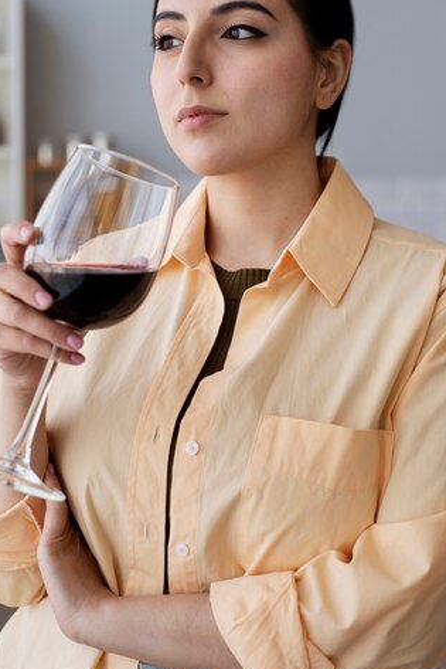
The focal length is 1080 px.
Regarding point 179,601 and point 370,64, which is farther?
point 370,64

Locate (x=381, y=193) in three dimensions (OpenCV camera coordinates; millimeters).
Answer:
(722, -642, 4926)

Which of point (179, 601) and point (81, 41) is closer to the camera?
point (179, 601)

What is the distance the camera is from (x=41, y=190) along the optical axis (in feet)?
14.9

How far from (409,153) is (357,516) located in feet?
13.1

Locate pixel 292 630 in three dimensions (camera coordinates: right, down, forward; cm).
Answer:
(7, 30, 110)

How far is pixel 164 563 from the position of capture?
3.88 feet

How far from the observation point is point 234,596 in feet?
3.68

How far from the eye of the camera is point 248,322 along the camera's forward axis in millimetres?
1238

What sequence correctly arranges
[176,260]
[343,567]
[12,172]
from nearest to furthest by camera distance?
[343,567]
[176,260]
[12,172]

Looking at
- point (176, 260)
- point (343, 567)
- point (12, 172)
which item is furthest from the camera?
point (12, 172)

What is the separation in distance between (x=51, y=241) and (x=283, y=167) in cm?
41

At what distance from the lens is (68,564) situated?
1.21 m

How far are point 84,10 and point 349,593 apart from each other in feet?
12.6

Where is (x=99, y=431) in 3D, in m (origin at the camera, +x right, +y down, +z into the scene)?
(-0.14, 0.11, 1.22)

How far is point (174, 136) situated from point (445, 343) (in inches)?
14.8

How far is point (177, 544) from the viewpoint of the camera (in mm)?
1169

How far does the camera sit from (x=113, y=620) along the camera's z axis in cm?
116

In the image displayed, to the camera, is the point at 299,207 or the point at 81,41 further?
the point at 81,41

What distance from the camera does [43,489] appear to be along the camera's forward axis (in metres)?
0.96

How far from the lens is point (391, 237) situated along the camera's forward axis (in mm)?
1279

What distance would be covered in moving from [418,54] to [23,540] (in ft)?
13.5

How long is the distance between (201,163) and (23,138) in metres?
3.33
